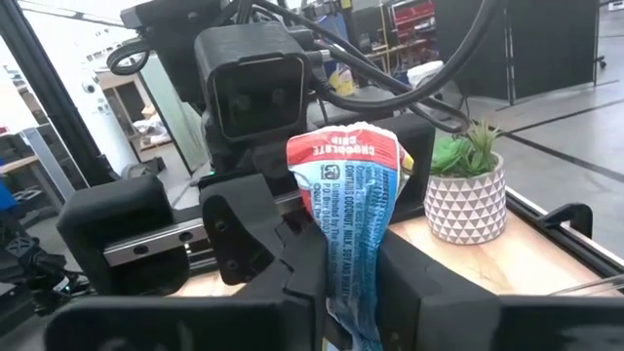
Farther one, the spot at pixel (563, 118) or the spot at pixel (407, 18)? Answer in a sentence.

The spot at pixel (407, 18) is the farther one.

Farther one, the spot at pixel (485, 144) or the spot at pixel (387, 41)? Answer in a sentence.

The spot at pixel (387, 41) is the farther one.

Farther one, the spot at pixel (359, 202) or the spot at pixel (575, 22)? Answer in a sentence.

The spot at pixel (575, 22) is the farther one.

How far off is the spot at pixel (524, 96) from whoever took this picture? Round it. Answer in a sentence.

That's 3.5 meters.

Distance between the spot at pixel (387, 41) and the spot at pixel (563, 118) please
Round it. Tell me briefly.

2.4 meters

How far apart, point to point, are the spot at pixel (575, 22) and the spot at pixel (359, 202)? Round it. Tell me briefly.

4.5 meters or so.

